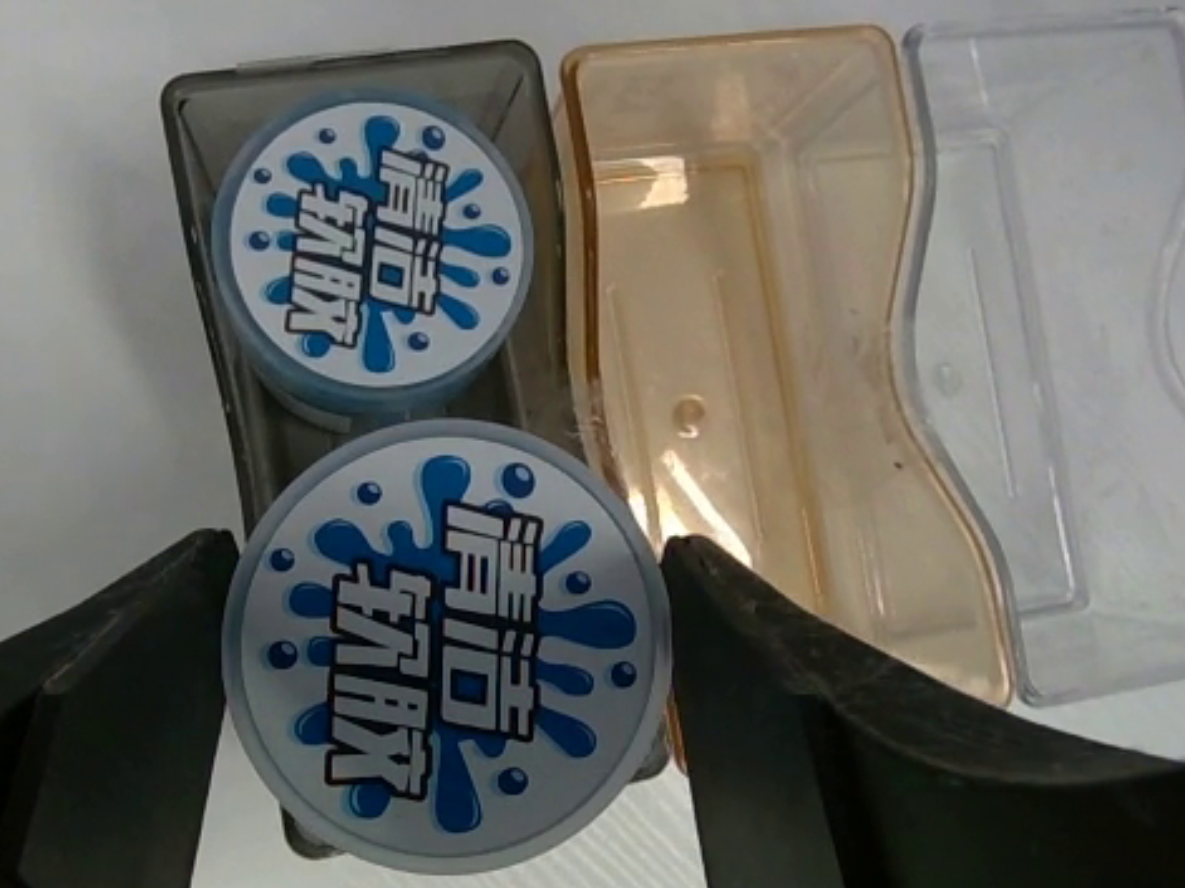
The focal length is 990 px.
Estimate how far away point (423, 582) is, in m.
0.127
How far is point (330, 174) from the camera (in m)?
0.191
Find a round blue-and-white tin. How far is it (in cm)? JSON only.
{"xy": [446, 657], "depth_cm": 12.6}
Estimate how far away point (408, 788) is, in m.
0.122
